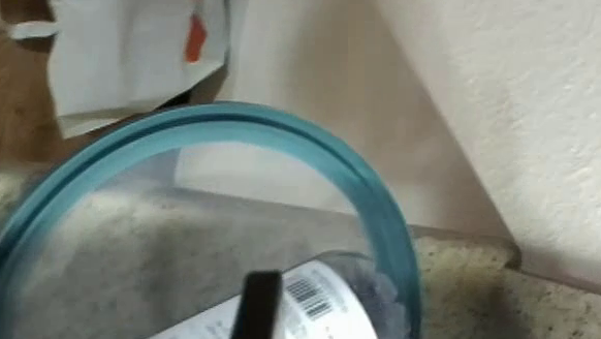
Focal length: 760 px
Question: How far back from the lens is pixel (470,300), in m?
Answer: Roughly 0.489 m from the viewpoint.

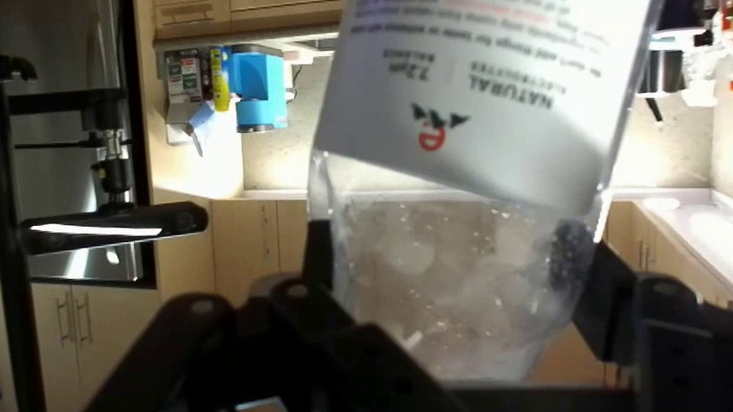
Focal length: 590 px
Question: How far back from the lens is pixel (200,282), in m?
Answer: Roughly 2.461 m from the viewpoint.

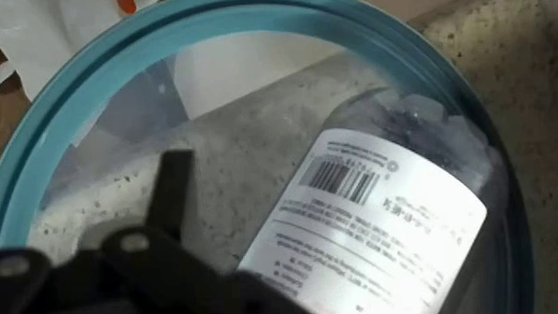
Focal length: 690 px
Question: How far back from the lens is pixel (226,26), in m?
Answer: Roughly 0.288 m from the viewpoint.

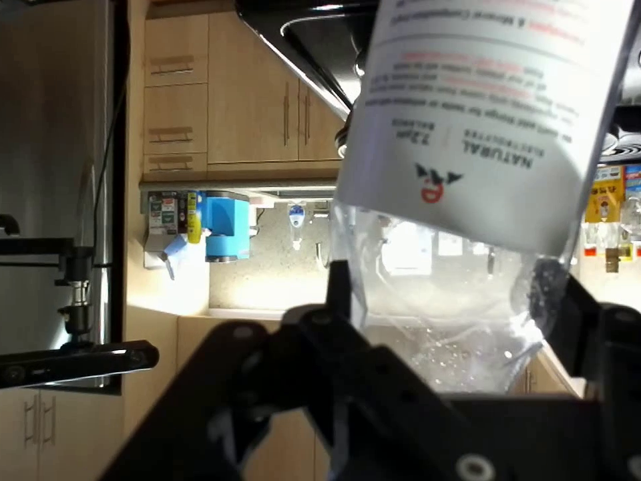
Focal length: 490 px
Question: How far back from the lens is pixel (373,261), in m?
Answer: Roughly 0.145 m from the viewpoint.

